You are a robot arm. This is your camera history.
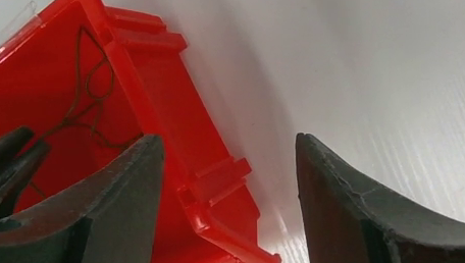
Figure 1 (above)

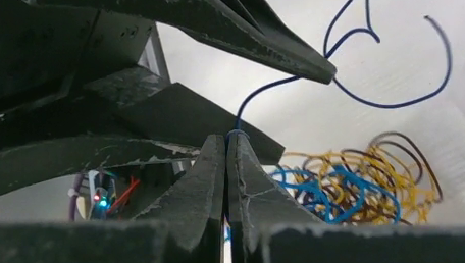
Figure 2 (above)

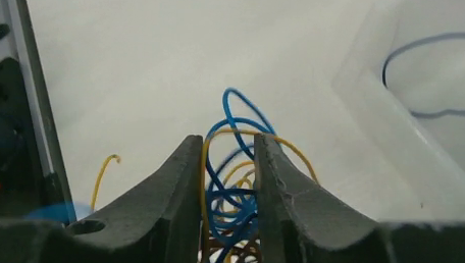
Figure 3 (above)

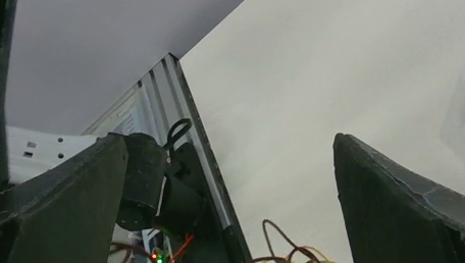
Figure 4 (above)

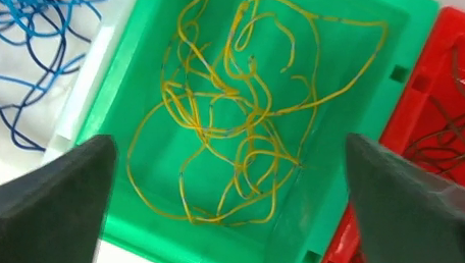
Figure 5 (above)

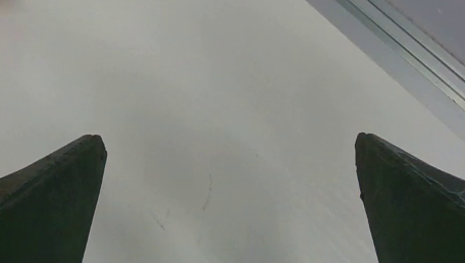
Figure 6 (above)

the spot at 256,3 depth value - 27.5 centimetres
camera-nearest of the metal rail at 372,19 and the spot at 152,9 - The spot at 152,9
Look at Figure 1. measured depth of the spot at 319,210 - 11.0 centimetres
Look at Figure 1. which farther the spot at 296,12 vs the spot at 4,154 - The spot at 296,12
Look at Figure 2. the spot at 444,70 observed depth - 30.8 centimetres
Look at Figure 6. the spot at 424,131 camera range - 26.2 centimetres
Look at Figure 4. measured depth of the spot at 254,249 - 47.4 centimetres
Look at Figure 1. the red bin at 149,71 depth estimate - 23.2 centimetres
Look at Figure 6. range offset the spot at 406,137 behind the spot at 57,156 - 14.0 centimetres
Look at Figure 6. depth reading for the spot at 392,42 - 31.0 centimetres
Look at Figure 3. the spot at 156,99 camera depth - 36.1 centimetres
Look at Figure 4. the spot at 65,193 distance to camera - 9.8 centimetres
